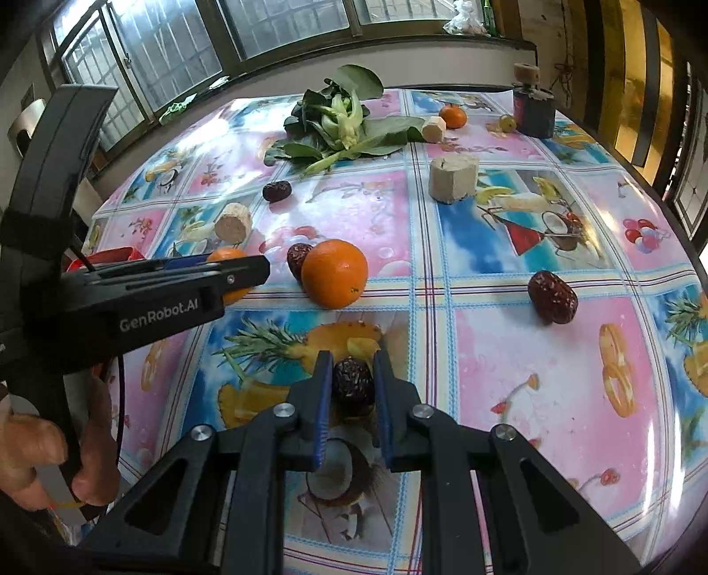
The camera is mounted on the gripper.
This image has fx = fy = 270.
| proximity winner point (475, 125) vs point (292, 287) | point (292, 287) |
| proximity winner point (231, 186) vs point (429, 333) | point (429, 333) |
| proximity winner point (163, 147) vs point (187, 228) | point (187, 228) |
